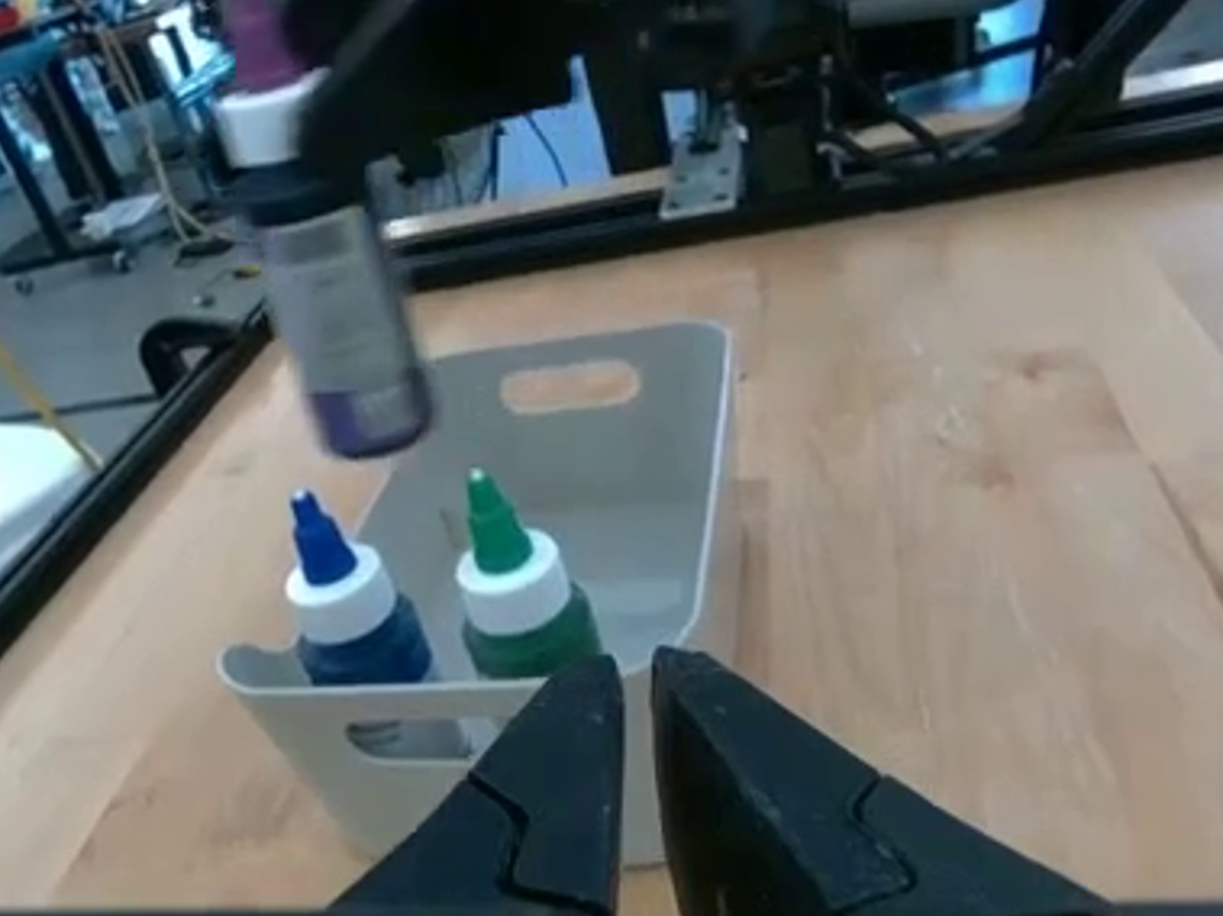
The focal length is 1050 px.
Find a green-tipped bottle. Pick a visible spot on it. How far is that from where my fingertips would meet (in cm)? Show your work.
Where the fingertips would meet: pixel (625, 680), depth ≈ 11.0 cm
Green-tipped bottle: pixel (530, 627), depth ≈ 26.5 cm
Forward = object depth - fingertip depth = 26.5 - 11.0 = 15.5 cm
Right of the fingertips ≈ -0.9 cm
Down from the fingertips ≈ 1.4 cm
Total distance = √(forward² + right² + down²) = √(15.5² + (-0.9)² + 1.4²) = 15.6 cm
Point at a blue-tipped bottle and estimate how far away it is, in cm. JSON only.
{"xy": [366, 646], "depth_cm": 28.2}
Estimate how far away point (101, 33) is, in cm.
387.1
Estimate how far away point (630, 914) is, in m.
0.295
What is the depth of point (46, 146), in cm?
426.9
